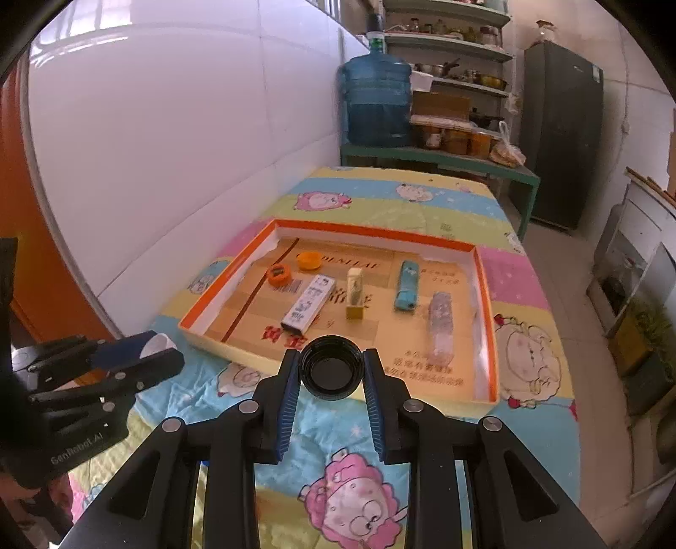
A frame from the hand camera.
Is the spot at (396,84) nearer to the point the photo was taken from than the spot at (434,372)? No
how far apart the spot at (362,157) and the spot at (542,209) 153.8 cm
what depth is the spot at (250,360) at 21.6 cm
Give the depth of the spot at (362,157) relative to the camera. 100.7 cm
